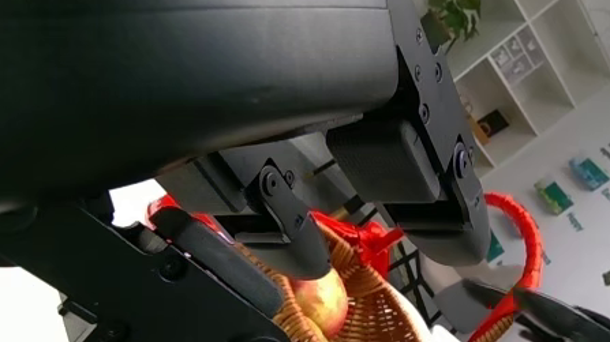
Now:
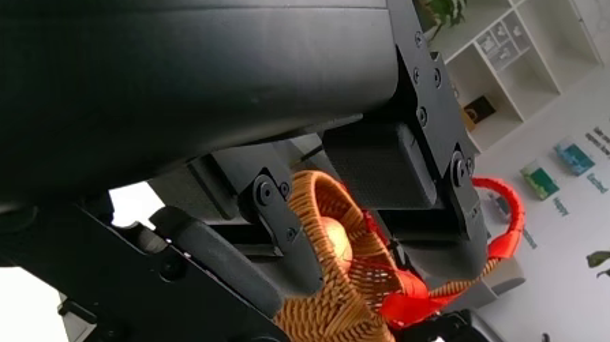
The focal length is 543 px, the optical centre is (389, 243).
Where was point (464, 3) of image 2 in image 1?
[478, 17]
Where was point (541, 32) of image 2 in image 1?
[555, 46]
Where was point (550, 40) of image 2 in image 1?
[565, 54]
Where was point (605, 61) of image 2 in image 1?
out of view
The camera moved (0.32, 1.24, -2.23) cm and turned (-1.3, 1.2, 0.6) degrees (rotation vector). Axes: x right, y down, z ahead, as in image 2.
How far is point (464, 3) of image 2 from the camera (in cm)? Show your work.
Match in image 1: (478, 17)
Lens distortion: small
Corrected for the turn = (478, 17) rotated by (1.3, -1.2, -0.6) degrees = (465, 2)
Shift in x = 465 − 464 = 1 px, too small to triangulate
Estimated depth ≈ 380.8 cm
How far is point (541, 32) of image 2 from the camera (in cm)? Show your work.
Match in image 1: (555, 46)
Lens distortion: small
Corrected for the turn = (555, 46) rotated by (1.3, -1.2, -0.6) degrees = (542, 32)
Shift in x = 542 − 541 = 1 px, too small to triangulate
Estimated depth ≈ 382.1 cm
